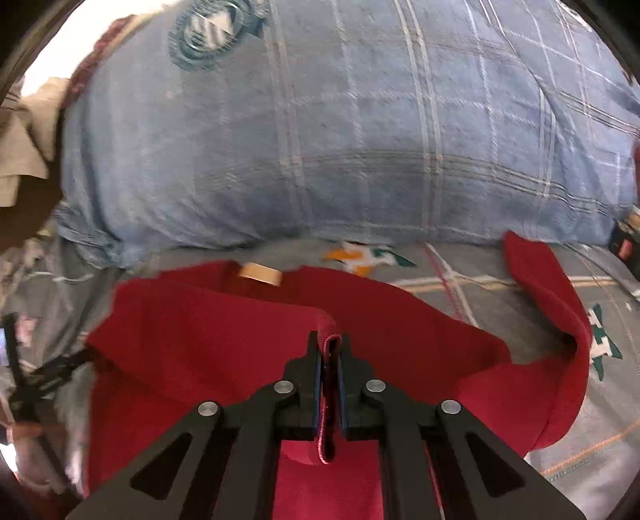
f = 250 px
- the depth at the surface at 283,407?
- 6.9 centimeters.
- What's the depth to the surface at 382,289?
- 21.1 centimeters.
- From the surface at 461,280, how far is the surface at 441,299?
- 3.3 centimeters.
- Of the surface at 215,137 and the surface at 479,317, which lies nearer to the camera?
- The surface at 479,317.
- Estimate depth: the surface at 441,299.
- 20.4 centimeters.
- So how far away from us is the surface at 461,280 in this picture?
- 21.4 centimeters.
